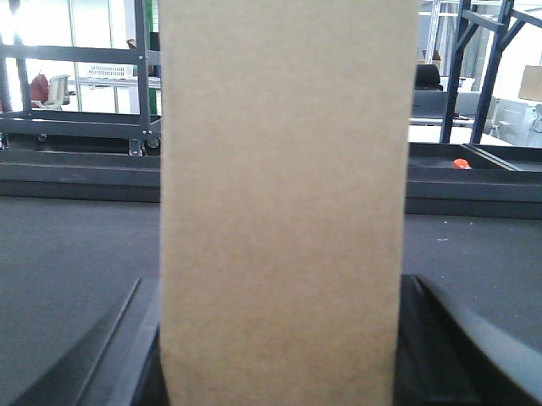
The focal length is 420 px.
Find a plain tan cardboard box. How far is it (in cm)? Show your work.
Location: (286, 92)
Endpoints: (163, 202), (402, 202)
Apparent size = 402 - 163 = 239 px
Actual size ≈ 4.9 cm
Depth = focal length · actual size / apparent size = 420 · 4.9 / 239 = 8.6 cm
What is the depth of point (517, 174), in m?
1.041
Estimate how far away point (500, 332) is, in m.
0.083
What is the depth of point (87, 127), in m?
1.566
